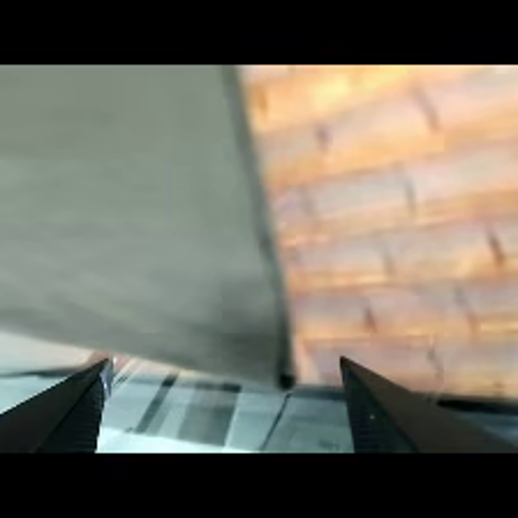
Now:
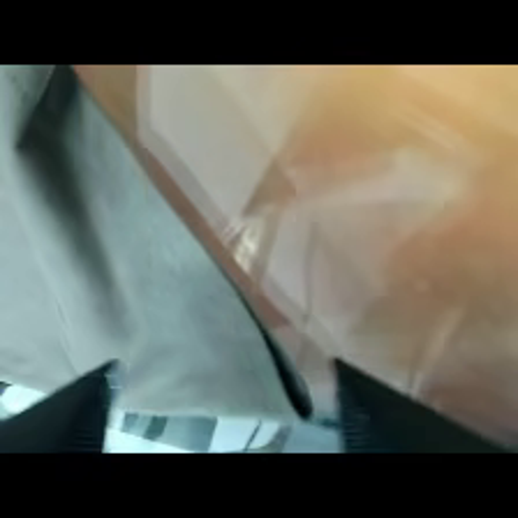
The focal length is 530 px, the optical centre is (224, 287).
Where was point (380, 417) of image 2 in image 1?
on the gripper
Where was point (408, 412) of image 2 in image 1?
on the gripper
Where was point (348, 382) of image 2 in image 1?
on the gripper
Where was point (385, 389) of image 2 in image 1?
on the gripper
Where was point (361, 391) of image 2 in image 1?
on the gripper
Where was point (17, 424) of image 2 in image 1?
on the gripper
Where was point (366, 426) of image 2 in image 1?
on the gripper
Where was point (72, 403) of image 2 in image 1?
on the gripper
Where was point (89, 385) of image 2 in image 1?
on the gripper
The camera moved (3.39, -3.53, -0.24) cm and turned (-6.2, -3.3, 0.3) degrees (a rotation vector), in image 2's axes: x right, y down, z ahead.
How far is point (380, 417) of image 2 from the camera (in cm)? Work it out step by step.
Same point in image 1: it moves with the camera, so can't triangulate
Depth ≈ 14.9 cm
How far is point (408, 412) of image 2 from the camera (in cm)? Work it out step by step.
Same point in image 1: it moves with the camera, so can't triangulate
Depth ≈ 14.5 cm
